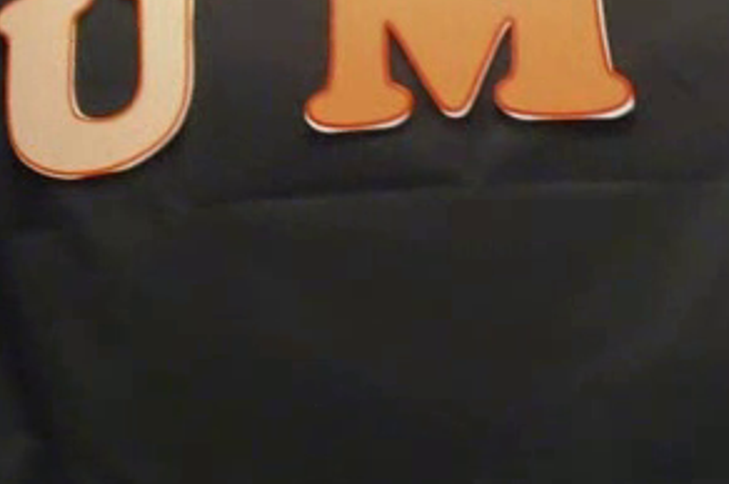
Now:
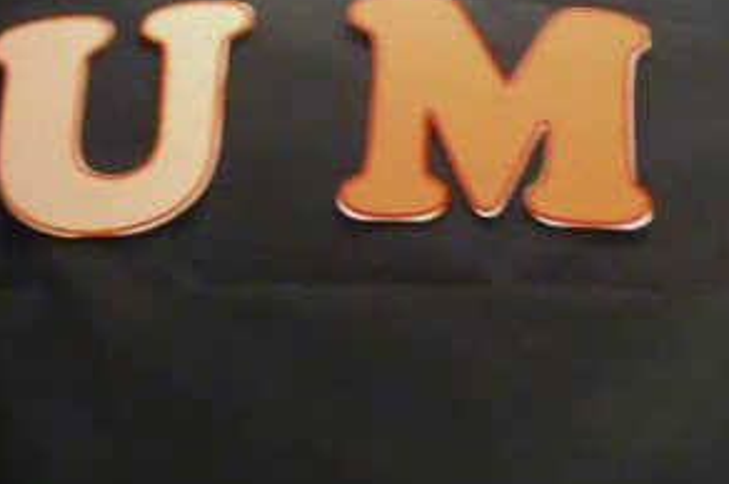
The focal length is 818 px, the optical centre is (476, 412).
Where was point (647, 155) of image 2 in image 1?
[623, 43]
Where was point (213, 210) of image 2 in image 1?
[193, 139]
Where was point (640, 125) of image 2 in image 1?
[611, 14]
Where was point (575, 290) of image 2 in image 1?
[559, 184]
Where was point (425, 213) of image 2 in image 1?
[392, 119]
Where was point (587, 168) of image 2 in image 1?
[557, 60]
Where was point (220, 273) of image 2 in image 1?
[206, 196]
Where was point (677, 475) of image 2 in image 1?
[688, 377]
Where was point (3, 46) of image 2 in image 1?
[4, 18]
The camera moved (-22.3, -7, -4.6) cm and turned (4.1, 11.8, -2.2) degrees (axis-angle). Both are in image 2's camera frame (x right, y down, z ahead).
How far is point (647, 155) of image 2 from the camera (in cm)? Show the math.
Match in image 1: (623, 43)
Lens distortion: too large to triangulate
Depth ≈ 106.4 cm
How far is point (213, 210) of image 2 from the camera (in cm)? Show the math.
Match in image 1: (193, 139)
Lens distortion: too large to triangulate
Depth ≈ 97.7 cm
